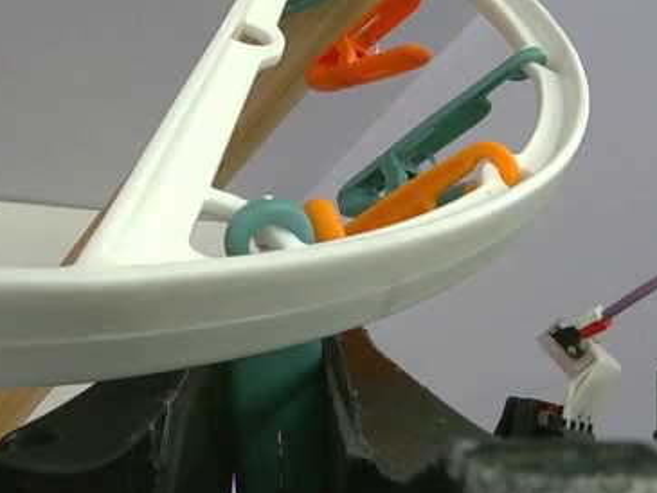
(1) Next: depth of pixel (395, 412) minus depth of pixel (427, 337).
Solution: -78.7 centimeters
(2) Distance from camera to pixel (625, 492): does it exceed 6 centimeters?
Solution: No
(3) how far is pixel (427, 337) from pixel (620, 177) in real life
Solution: 28.6 centimeters
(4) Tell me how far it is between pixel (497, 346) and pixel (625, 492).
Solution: 80.9 centimeters
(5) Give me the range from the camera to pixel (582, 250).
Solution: 76.9 centimeters
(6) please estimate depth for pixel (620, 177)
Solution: 75.1 centimeters
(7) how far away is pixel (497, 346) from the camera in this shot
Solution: 81.8 centimeters
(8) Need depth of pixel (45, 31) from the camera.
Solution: 57.9 centimeters
